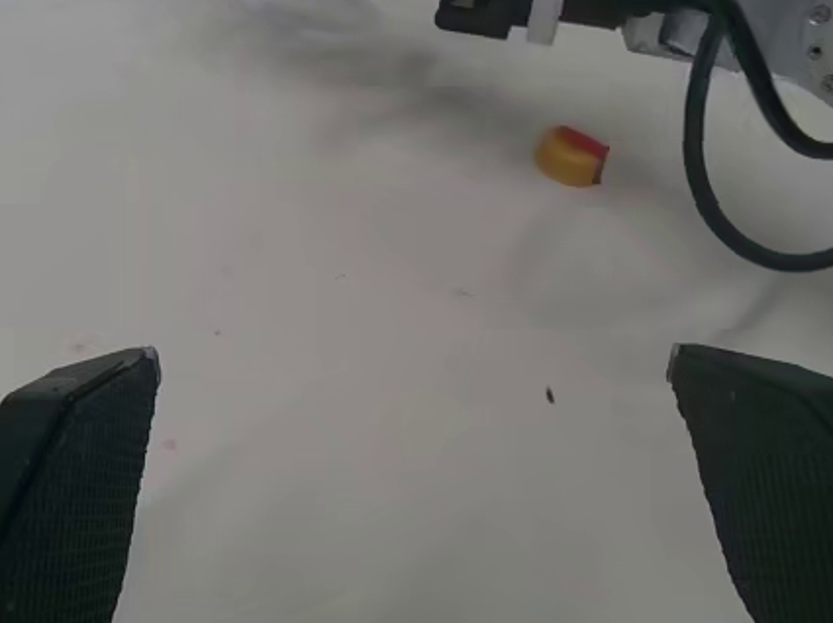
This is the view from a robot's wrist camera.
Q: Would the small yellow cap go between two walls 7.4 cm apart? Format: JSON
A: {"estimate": true}
